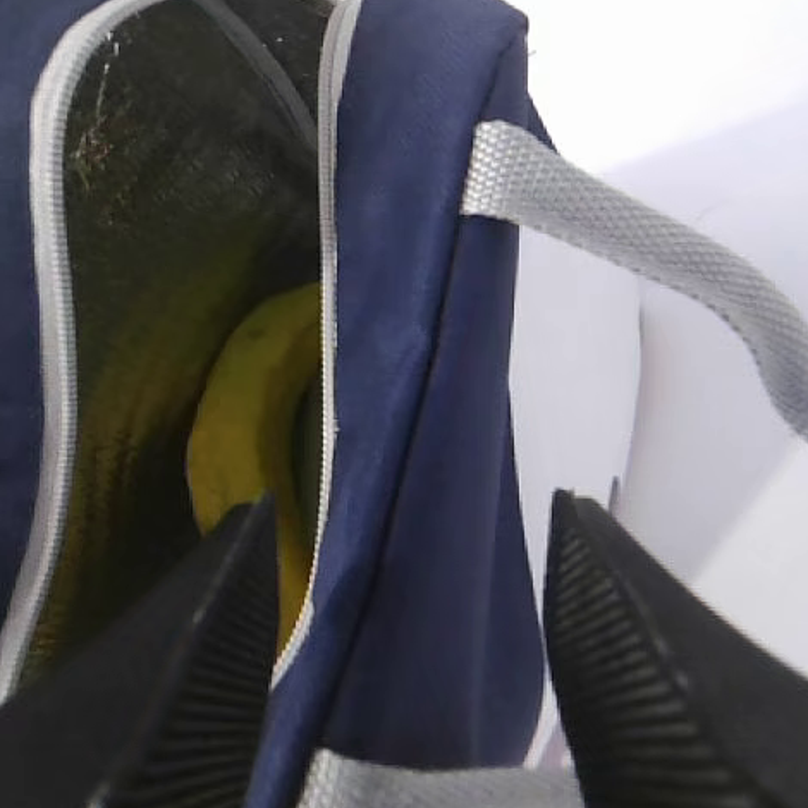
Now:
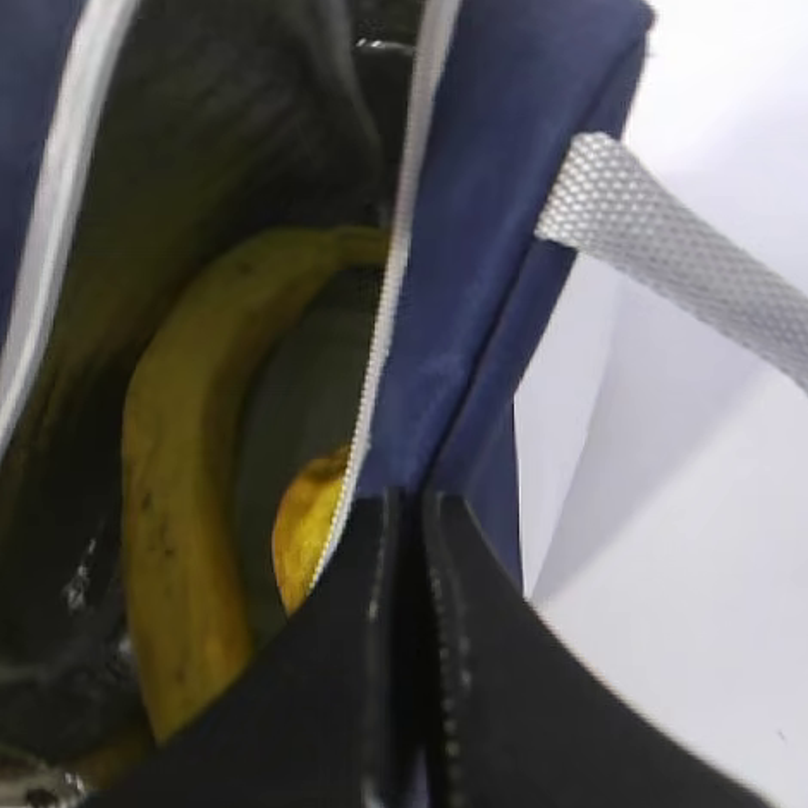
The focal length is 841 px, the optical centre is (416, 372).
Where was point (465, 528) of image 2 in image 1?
on the gripper
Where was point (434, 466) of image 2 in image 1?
moved
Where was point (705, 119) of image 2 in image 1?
out of view
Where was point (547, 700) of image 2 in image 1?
on the gripper
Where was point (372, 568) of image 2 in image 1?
on the gripper
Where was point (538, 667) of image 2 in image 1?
on the gripper
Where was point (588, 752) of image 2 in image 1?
on the gripper
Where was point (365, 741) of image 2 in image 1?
on the gripper
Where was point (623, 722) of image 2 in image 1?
on the gripper
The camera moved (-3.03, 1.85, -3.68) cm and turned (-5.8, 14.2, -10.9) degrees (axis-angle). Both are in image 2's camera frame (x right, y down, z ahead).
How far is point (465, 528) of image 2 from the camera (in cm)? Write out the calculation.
In image 1: it moves with the camera, so can't triangulate
Depth by eye ≈ 10.4 cm
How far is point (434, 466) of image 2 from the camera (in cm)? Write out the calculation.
In image 1: it moved, so can't triangulate
Depth by eye ≈ 11.6 cm
